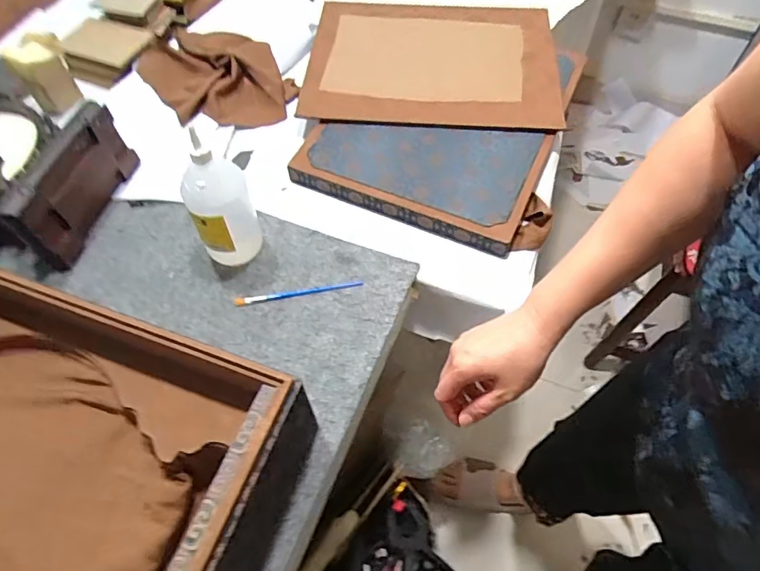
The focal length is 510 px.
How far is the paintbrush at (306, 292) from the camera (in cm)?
68.0
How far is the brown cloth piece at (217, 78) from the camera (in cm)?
95.5
